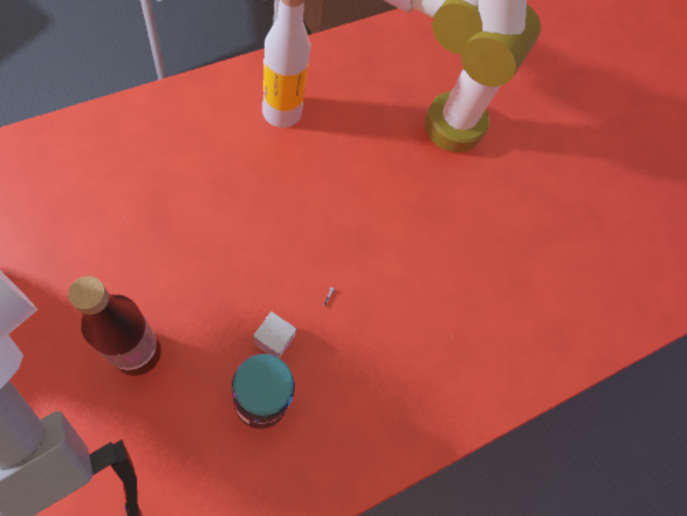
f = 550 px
A string stretched from the bottle @ (115,327) to the block @ (273,335) would measure 8.1 inches.
Relative to the camera, the jar @ (262,390) sits at a depth of 21.7 inches.
The distance between the lens and the surface at (287,397) is 21.7 inches.
Along the camera's viewing axis, the block @ (273,335) is 26.4 inches out.
For the bottle @ (115,327) versus the surface at (457,342), the deeper object is the surface at (457,342).
The photo places the surface at (313,398) at a depth of 27.1 inches.
Along the camera's viewing axis, the surface at (490,25) is 26.6 inches out.
